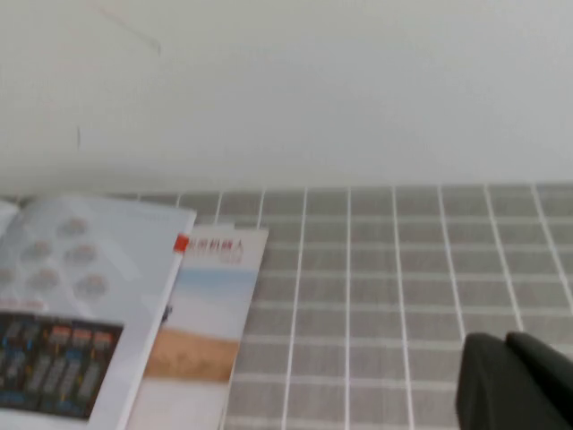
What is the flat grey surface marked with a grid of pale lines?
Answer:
A tiled surface
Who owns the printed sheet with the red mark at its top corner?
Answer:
The photo can't show who owns it, so I can't tell.
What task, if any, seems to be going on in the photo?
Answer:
No clear task can be seen; the gripper is just near a tiled surface with printed papers on it.
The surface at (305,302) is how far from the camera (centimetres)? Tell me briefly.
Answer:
Close to 50.0 cm.
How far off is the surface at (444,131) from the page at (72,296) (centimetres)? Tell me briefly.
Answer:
Somewhere around 38.8 cm.
